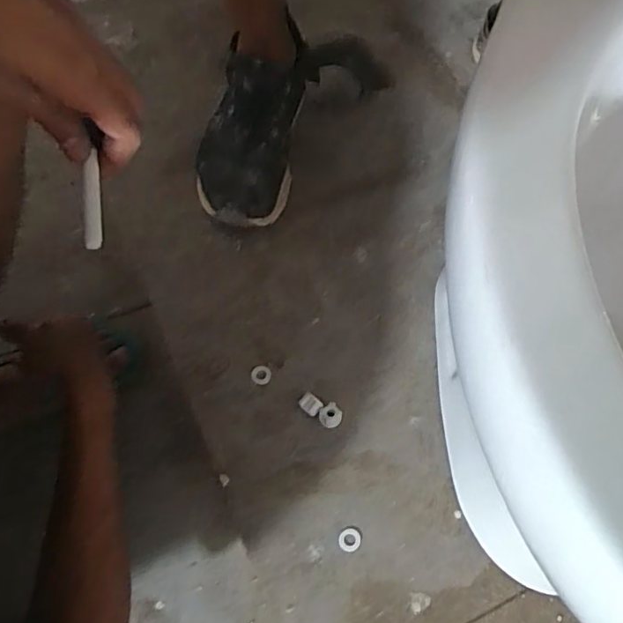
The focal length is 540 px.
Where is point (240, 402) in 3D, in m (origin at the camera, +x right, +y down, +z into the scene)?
(-0.074, 0.097, 0.566)

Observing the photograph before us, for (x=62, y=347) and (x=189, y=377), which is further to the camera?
(x=62, y=347)

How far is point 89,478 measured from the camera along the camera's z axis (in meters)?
0.576

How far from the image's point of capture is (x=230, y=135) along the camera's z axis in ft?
2.265

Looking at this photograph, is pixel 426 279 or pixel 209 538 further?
pixel 426 279

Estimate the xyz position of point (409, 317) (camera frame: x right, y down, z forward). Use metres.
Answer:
(0.113, 0.008, 0.615)

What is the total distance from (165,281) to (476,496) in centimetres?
43.4

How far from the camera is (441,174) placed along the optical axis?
721 millimetres

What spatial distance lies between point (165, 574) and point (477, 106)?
0.549 m

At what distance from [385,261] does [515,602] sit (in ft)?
1.286

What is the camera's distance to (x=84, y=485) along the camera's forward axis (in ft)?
1.869

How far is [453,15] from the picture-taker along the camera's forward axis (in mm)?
879

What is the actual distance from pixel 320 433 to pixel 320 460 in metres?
0.027

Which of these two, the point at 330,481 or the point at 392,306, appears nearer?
the point at 330,481

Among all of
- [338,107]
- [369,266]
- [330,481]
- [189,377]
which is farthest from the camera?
[338,107]

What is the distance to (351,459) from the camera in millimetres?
536

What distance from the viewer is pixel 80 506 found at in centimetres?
54.6

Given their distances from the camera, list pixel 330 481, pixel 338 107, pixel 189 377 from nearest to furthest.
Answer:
1. pixel 330 481
2. pixel 189 377
3. pixel 338 107

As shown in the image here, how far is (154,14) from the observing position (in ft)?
2.881

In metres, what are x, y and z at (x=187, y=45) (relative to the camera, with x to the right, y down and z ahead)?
(-0.184, -0.396, 0.868)

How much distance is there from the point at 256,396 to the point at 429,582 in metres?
0.251

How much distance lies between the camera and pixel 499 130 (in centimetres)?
24.1

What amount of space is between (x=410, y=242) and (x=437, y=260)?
40 mm
